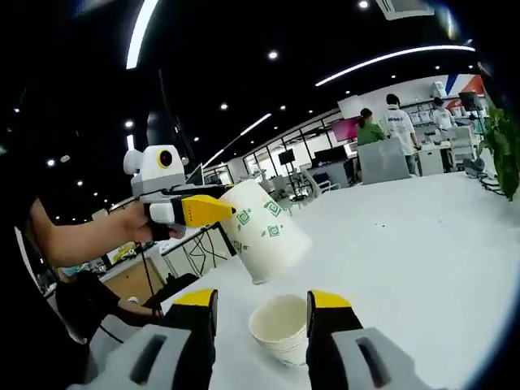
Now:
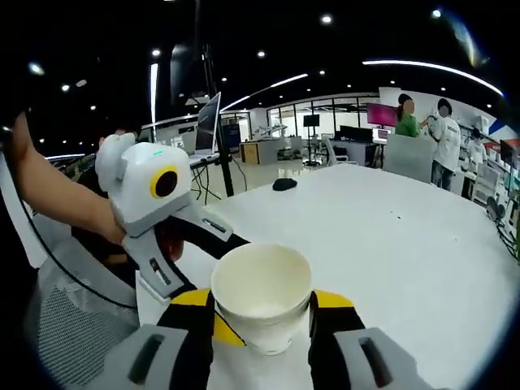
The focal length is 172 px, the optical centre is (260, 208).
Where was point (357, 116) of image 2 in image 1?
[326, 137]
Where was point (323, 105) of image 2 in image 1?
[293, 137]
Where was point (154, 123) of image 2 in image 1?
hidden
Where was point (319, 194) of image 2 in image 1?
[310, 229]
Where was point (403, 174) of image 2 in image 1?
[382, 177]
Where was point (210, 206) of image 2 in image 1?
[219, 267]
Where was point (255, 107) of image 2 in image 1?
[231, 159]
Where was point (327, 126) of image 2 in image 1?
[302, 157]
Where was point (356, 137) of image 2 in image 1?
[332, 158]
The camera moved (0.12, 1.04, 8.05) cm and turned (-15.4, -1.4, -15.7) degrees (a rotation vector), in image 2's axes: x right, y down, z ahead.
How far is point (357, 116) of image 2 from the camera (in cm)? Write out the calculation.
In image 1: (326, 137)
Lens distortion: too large to triangulate
Estimated depth ≈ 407.5 cm
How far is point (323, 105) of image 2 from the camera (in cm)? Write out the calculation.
In image 1: (293, 137)
Lens distortion: too large to triangulate
Estimated depth ≈ 458.3 cm
